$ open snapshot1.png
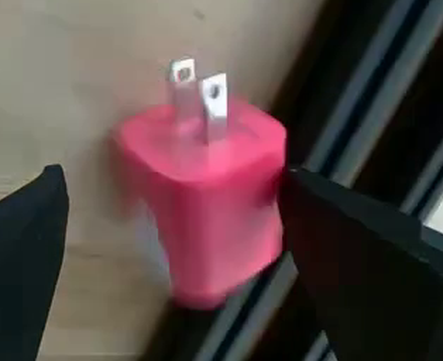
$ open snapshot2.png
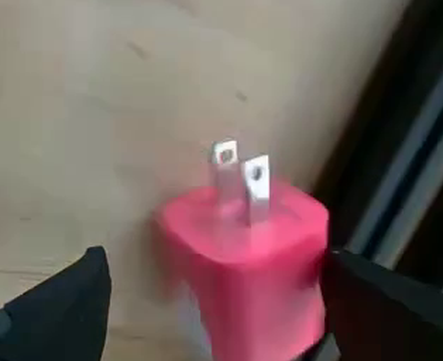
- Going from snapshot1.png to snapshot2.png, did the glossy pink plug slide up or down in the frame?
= down
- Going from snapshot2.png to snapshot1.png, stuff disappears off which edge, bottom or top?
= top
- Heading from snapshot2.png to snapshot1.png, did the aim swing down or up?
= down
